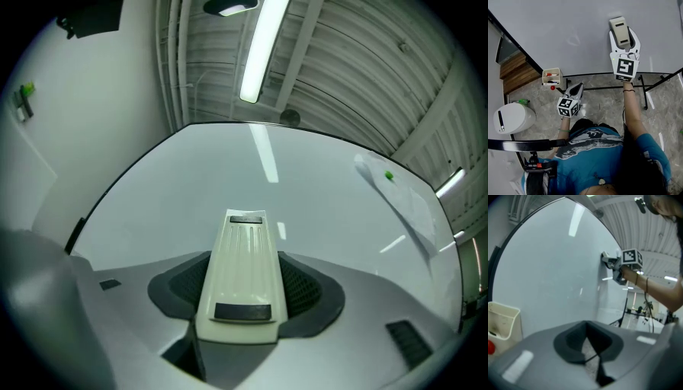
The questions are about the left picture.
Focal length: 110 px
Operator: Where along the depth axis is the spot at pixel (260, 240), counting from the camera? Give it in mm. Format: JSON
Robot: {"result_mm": 103}
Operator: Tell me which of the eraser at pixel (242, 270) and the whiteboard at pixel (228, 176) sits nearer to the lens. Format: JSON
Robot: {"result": "eraser"}
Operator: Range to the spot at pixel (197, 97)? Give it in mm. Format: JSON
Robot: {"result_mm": 1395}
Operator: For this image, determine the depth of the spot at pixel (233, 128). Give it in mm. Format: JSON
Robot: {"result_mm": 375}
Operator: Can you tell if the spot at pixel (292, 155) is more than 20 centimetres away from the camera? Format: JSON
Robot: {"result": true}
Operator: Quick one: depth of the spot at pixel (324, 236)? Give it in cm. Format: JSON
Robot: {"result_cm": 12.6}
